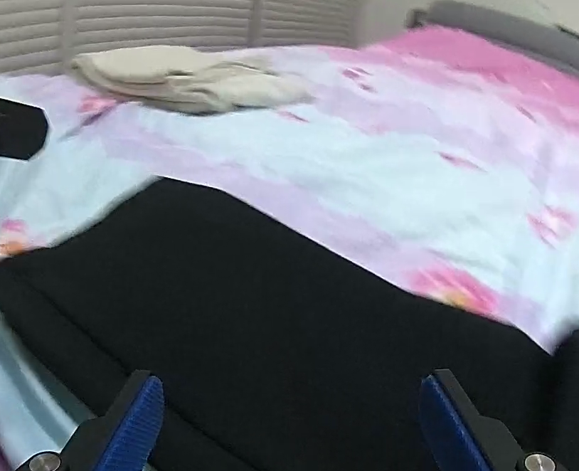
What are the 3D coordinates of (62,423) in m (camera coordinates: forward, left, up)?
(0.177, 0.111, -0.090)

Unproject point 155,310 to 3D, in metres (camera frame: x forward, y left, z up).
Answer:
(0.236, 0.076, -0.042)

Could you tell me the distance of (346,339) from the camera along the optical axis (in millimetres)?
236

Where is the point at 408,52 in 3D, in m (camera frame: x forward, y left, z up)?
(1.418, -0.422, 0.655)

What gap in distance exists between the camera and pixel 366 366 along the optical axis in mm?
220

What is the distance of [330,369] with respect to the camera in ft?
0.711

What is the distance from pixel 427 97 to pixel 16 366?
0.753m

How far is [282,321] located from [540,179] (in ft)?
1.408

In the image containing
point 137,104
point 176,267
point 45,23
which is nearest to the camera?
point 176,267

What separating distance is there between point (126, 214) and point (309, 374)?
187 millimetres

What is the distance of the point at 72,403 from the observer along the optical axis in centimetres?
18.9

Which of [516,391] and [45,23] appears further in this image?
[45,23]

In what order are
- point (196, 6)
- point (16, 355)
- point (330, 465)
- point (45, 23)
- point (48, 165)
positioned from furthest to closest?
point (196, 6) → point (45, 23) → point (48, 165) → point (16, 355) → point (330, 465)

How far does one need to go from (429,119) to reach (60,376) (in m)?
0.631

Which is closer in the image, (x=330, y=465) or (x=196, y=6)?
(x=330, y=465)

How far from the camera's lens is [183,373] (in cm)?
20.3

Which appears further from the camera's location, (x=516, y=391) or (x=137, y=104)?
(x=137, y=104)

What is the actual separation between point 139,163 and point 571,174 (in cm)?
55.4

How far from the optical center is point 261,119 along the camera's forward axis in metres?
0.557

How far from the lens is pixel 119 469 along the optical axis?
0.080 m

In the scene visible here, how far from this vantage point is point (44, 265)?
0.835 ft

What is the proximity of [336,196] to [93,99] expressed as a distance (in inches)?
15.39

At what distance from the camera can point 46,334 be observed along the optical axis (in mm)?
209
